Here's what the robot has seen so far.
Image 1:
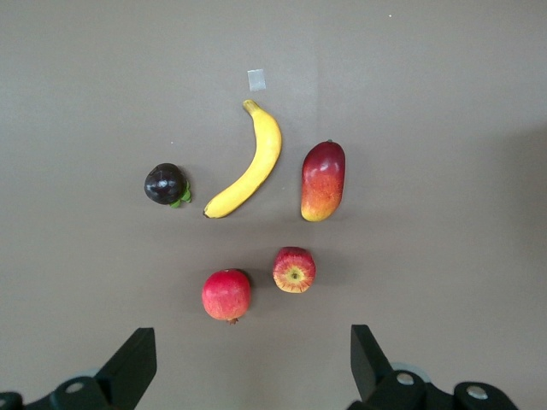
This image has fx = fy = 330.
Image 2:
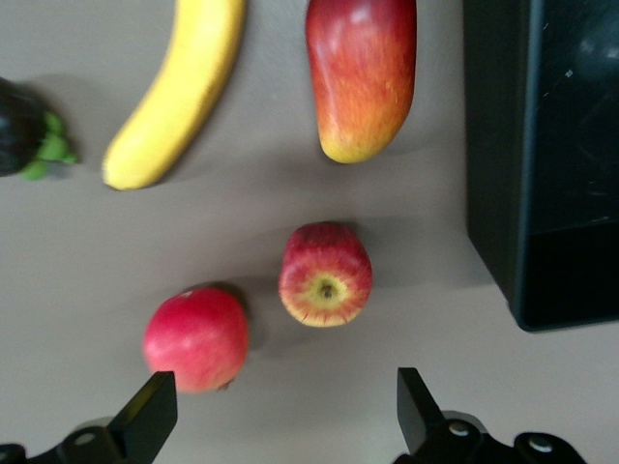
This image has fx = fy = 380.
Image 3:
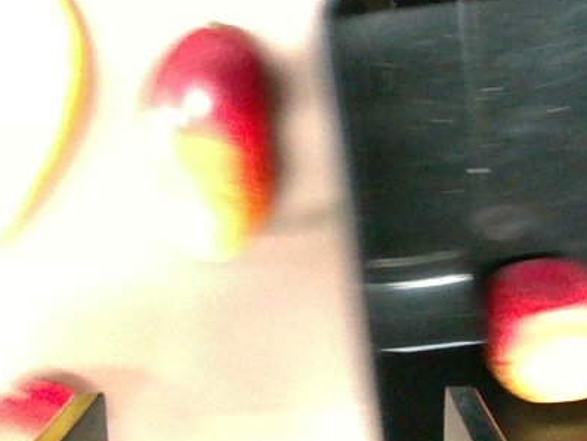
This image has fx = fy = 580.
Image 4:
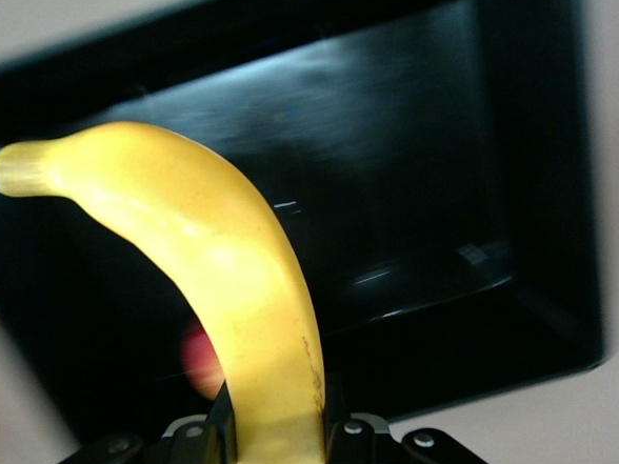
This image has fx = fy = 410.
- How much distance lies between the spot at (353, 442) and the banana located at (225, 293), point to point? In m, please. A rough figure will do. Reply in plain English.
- Straight-line distance, the spot at (353, 442) to the banana located at (225, 293): 0.05 m.
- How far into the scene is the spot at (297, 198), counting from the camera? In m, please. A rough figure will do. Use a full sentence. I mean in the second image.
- The z-distance from the camera to the spot at (297, 198) is 0.29 m.
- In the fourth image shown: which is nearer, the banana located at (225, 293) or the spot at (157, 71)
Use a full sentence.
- When the banana located at (225, 293) and the spot at (157, 71) are compared by distance to the camera, the closer is the banana located at (225, 293).
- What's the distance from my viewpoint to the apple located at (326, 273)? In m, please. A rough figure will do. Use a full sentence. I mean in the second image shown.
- The apple located at (326, 273) appears at a camera distance of 0.25 m.
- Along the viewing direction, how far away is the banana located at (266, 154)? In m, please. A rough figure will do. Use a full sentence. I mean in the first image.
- The estimated depth of the banana located at (266, 154) from the camera is 0.49 m.
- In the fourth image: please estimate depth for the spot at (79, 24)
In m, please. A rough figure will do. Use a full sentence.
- The spot at (79, 24) is at a depth of 0.26 m.
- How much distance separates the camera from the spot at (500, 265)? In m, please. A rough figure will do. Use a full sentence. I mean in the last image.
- The spot at (500, 265) lies at roughly 0.32 m from the camera.
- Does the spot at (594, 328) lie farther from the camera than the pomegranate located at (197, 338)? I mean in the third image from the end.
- Yes
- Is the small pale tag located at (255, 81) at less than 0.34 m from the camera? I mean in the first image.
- No
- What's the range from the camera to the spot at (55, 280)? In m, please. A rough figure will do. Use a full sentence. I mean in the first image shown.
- The camera depth at the spot at (55, 280) is 0.57 m.
